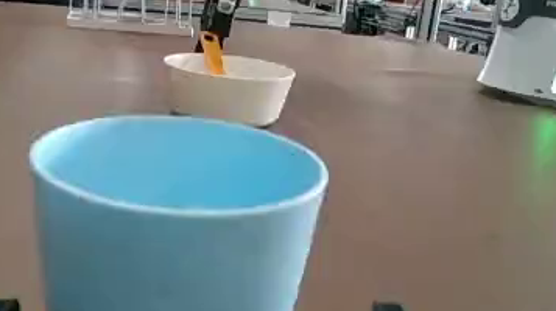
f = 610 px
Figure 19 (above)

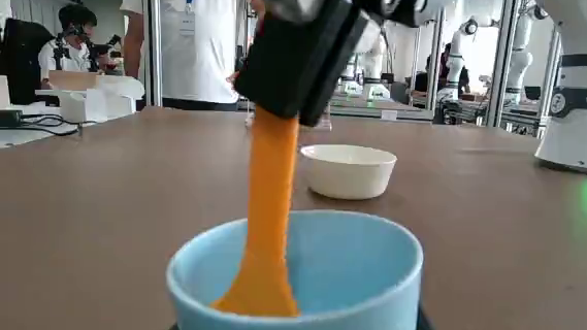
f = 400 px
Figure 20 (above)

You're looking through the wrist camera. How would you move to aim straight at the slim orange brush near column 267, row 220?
Adjust 0.4in to the left and 1.7in up.
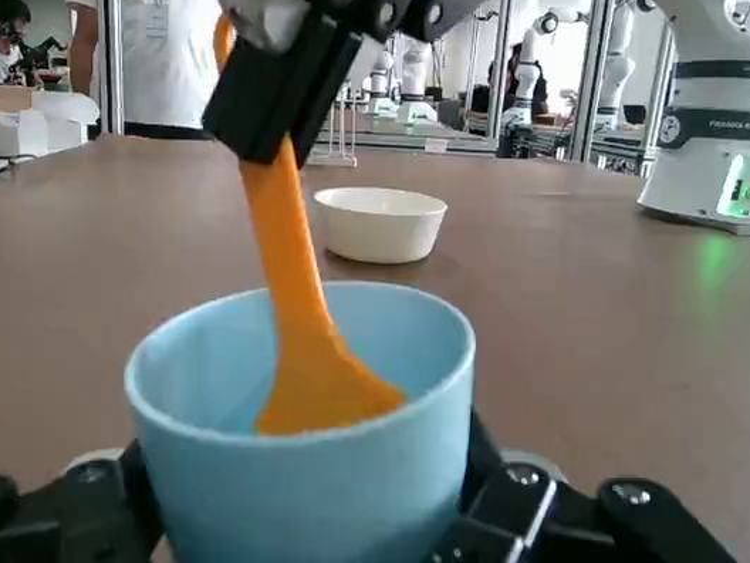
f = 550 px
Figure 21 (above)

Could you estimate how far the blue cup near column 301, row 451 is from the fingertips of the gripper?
It measures 2.9in.
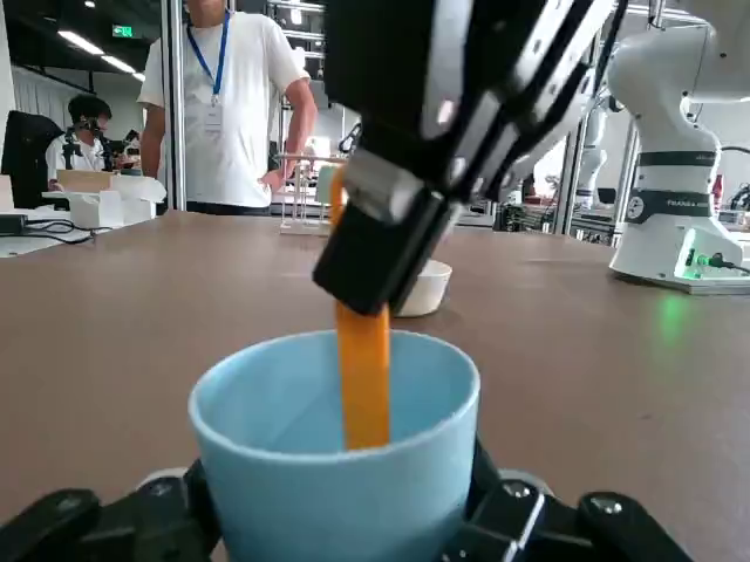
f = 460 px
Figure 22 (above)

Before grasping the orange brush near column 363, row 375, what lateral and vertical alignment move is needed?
Move 0.2in to the right and 1.1in up.
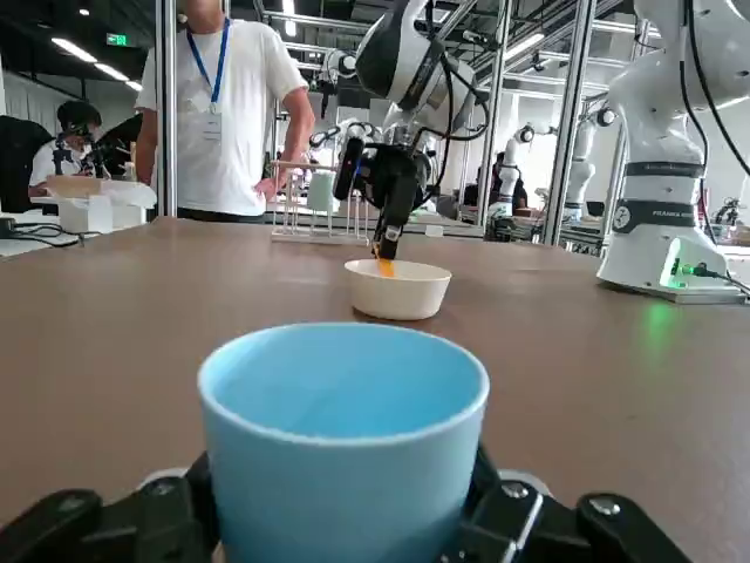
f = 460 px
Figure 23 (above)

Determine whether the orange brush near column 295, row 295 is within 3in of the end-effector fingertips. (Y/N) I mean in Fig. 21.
Y.
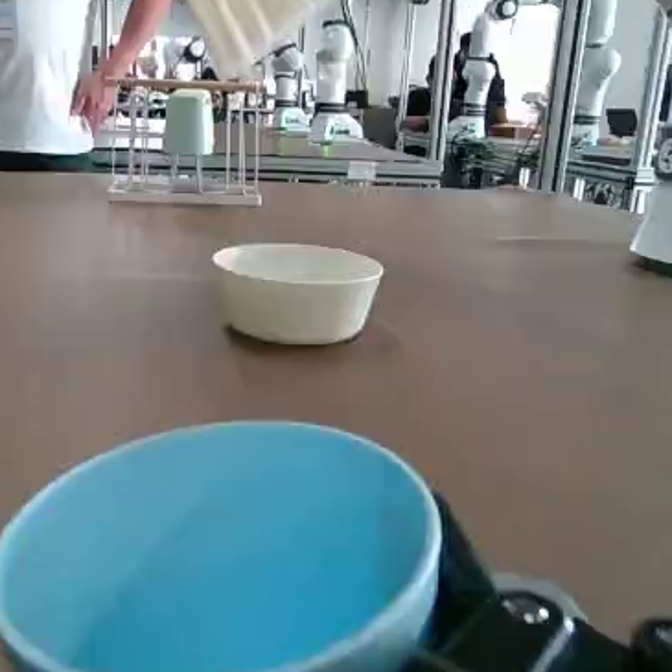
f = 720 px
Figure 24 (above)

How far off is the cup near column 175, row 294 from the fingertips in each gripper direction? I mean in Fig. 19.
Roughly 0.1in to the left, 0.6in up and 0.9in back.
